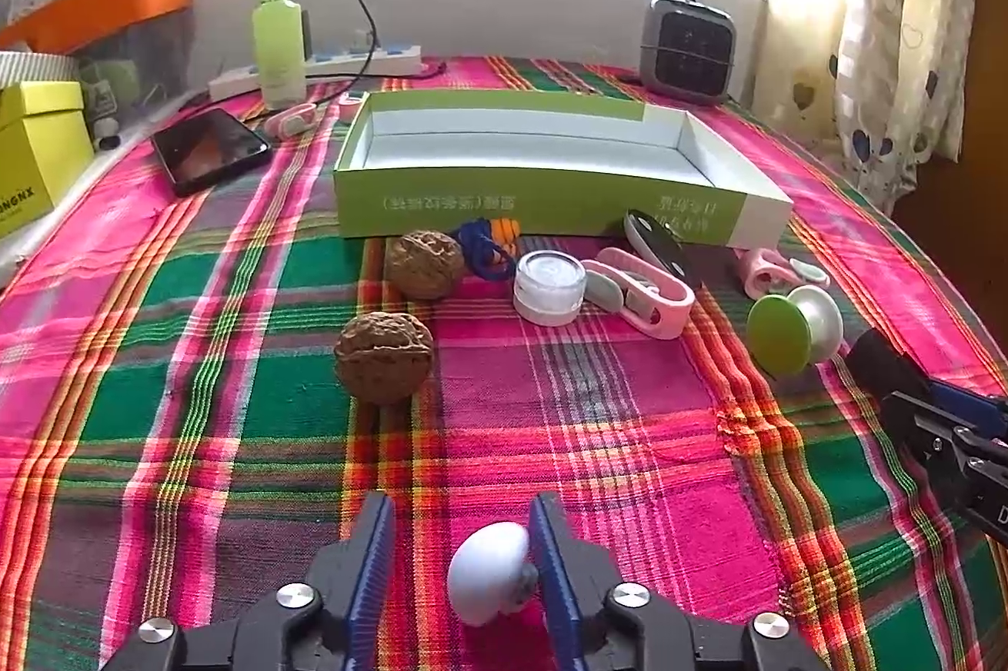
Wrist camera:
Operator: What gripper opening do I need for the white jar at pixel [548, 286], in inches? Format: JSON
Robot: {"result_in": 1}
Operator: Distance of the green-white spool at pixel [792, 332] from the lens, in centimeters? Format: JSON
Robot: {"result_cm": 15}
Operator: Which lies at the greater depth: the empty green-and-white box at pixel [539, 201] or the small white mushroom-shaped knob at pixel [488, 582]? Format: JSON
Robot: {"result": "empty green-and-white box"}
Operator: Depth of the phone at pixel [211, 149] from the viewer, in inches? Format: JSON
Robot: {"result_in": 11}
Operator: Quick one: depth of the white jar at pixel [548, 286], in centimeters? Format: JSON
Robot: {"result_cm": 17}
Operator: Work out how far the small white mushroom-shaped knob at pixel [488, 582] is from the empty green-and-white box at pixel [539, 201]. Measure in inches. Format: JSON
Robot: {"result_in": 7}
